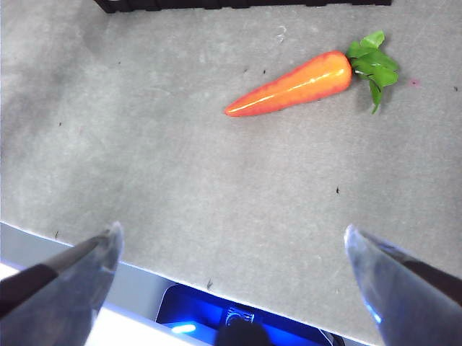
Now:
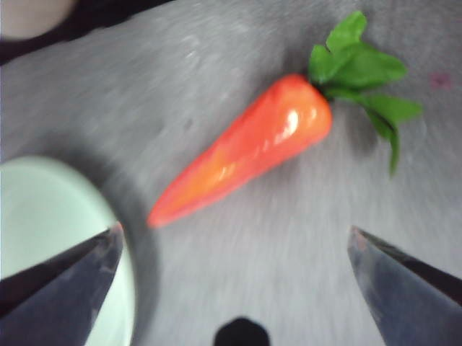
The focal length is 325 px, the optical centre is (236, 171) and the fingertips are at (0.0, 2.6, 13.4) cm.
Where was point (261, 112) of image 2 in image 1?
[314, 64]
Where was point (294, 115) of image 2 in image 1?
[332, 69]
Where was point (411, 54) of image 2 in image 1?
[403, 66]
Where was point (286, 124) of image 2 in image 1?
[326, 73]
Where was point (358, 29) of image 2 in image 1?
[379, 40]
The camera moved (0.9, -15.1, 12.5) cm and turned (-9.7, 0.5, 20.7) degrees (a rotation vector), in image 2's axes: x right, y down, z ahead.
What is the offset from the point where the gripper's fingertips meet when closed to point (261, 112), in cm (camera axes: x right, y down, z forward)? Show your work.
In image 1: (314, 64)
Lens distortion: small
Without the rotation = (314, 64) rotated by (9.7, -0.5, -20.7) degrees = (261, -23)
Parallax in y = -23 − 112 = -135 px
Pixels from centre = -23 − 171 = -194 px
Depth = (focal length × move down − pixels from centre × move ahead) / parallax = (325 × (-15.1) − (-194) × 12.5) / (-135) = (-4907.5 − (-2425)) / (-135) = -2482.5 / (-135) = 18.4 cm
Right of the camera = (x − centre x) × depth / focal length = (261 − 236) × 18.4 / 325 = 1.4 cm
Down from the camera = (y − centre y) × depth / focal length = (112 − 171) × 18.4 / 325 = -3.3 cm
From the fingertips = (right, down, depth) − fingertips = (1.4, -3.3, 18.4) − (0.0, 2.6, 13.4) = (1.4, -5.9, 5.0) cm
If I closed now, would that point be between the fingertips? no
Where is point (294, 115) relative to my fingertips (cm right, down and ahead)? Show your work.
In image 1: (332, 69)
Lens distortion: small
Without the rotation = (332, 69) rotated by (9.7, -0.5, -20.7) degrees = (281, -24)
Parallax in y = -24 − 115 = -139 px
Pixels from centre = -24 − 171 = -195 px
Depth = (focal length × move down − pixels from centre × move ahead) / parallax = (325 × (-15.1) − (-195) × 12.5) / (-139) = (-4907.5 − (-2437.5)) / (-139) = -2470 / (-139) = 17.8 cm
Right of the camera = (x − centre x) × depth / focal length = (294 − 236) × 17.8 / 325 = 3.2 cm
Down from the camera = (y − centre y) × depth / focal length = (115 − 171) × 17.8 / 325 = -3.1 cm
From the fingertips = (right, down, depth) − fingertips = (3.2, -3.1, 17.8) − (0.0, 2.6, 13.4) = (3.2, -5.7, 4.4) cm
If I closed now, would that point be between the fingertips? no
